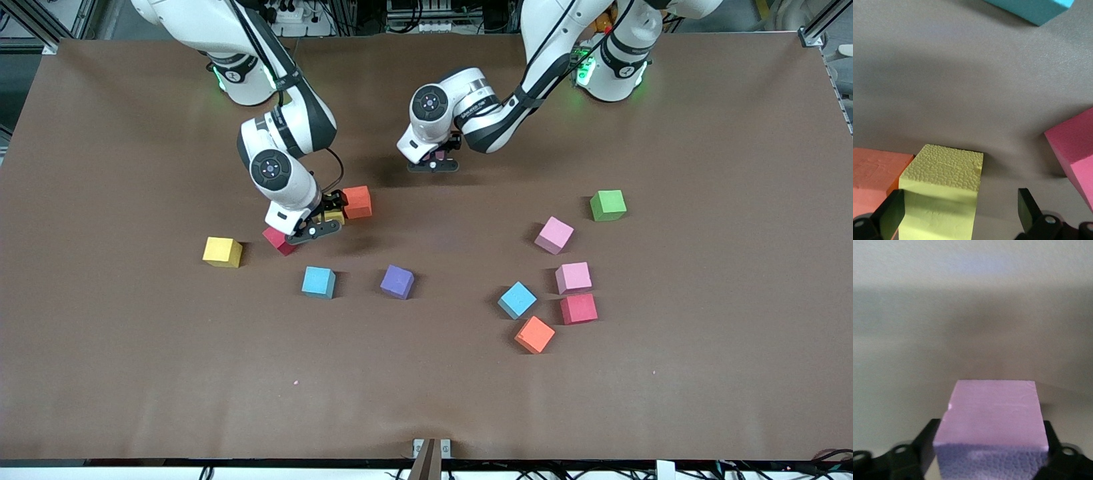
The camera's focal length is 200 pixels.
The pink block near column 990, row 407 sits 2 inches from the gripper's fingertips.
